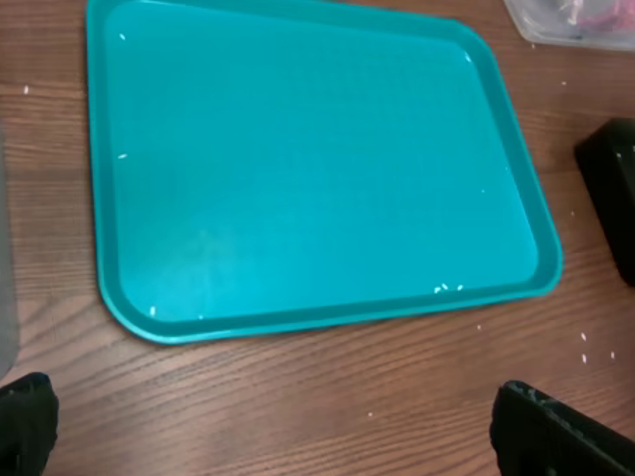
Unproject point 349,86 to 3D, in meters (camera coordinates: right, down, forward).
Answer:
(0.029, -0.142, 0.432)

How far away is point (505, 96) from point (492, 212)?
0.14 m

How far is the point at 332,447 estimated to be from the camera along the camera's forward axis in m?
0.32

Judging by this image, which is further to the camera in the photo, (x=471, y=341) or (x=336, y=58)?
(x=336, y=58)

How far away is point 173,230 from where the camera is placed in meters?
0.32

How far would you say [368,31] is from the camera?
1.531ft

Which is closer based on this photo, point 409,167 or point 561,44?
point 409,167

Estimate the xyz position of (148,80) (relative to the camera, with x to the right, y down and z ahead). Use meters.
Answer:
(-0.134, -0.125, 0.350)

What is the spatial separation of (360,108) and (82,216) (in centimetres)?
26.1

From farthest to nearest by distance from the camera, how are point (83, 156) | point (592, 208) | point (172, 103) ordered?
point (592, 208)
point (172, 103)
point (83, 156)

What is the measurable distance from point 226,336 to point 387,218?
0.581 feet

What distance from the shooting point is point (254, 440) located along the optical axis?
30.0 cm

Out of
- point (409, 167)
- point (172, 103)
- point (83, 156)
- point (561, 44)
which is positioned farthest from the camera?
point (561, 44)

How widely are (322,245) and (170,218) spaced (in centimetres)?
12.0

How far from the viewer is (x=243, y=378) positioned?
30.9 cm

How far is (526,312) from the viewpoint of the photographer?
1.422ft

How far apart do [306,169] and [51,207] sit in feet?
0.64

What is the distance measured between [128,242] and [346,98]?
23.8 centimetres

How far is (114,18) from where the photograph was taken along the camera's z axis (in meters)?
0.35

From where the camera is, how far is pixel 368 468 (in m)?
0.33

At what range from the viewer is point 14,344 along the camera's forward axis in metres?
0.25

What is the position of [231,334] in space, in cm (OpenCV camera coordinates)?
(-5.8, 6.4, 29.9)

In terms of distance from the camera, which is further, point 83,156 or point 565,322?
point 565,322
